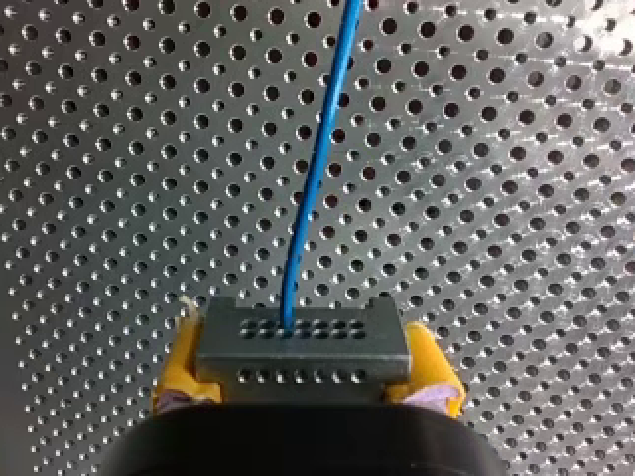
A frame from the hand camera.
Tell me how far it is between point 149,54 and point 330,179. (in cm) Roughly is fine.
12 cm

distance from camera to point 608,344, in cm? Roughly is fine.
38 cm

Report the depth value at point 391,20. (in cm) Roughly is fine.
33 cm

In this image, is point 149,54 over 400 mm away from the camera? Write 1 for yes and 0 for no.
0

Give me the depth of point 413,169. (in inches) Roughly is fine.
14 in

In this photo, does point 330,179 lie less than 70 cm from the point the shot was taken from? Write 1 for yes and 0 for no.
1

